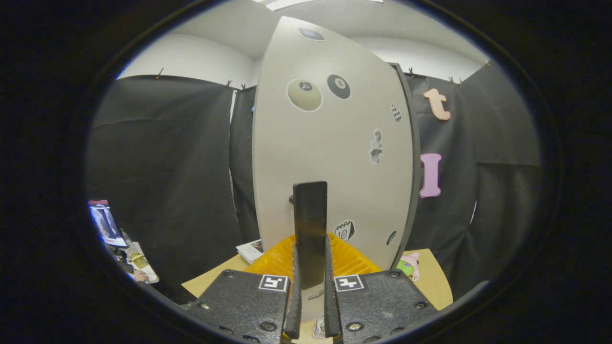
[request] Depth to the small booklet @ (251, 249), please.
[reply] 64.9 cm
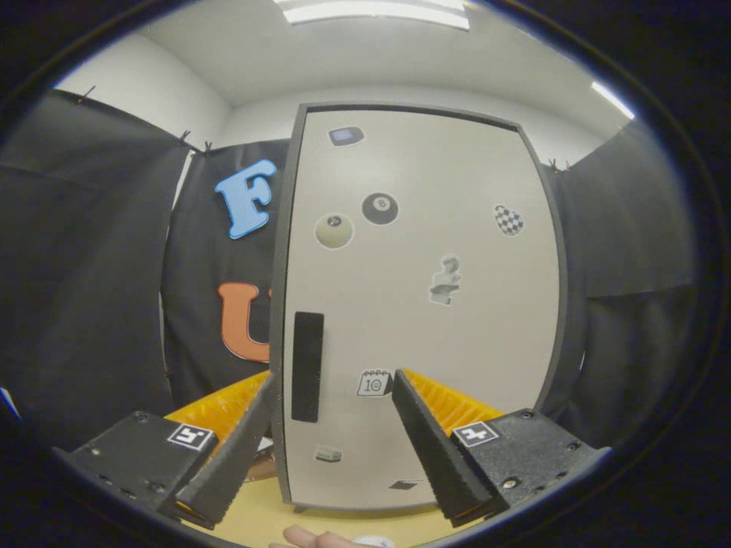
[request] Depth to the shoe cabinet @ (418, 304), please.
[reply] 28.9 cm
